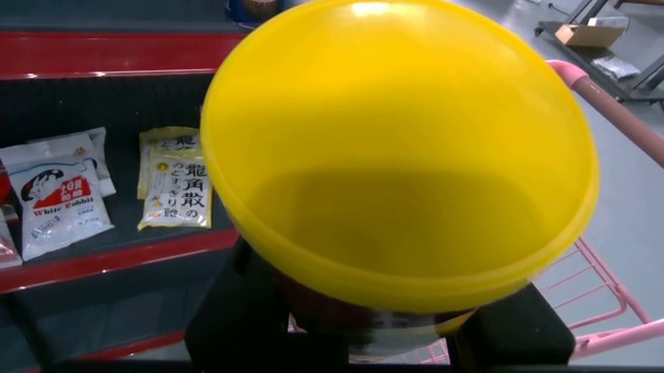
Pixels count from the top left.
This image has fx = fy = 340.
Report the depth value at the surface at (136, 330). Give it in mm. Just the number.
888
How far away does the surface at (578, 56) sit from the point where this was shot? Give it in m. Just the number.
2.472
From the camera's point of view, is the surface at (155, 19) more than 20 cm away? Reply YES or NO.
YES
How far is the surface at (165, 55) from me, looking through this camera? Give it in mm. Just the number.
341
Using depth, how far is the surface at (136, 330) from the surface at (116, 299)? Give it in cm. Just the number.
10.2
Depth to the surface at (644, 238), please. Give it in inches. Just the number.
67.1
